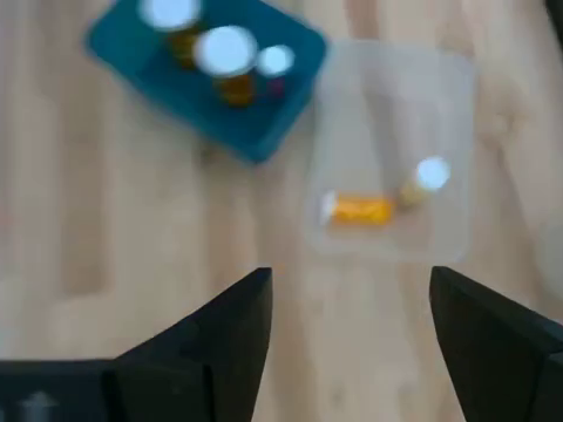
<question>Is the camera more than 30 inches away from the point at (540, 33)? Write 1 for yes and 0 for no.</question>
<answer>0</answer>
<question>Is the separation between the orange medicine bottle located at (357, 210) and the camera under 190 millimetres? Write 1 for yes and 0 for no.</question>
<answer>0</answer>
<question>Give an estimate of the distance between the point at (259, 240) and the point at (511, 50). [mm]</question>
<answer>343</answer>
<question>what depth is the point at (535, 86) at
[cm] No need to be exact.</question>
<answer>39</answer>
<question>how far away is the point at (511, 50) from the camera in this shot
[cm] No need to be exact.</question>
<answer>40</answer>
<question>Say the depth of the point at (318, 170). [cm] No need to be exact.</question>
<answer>37</answer>
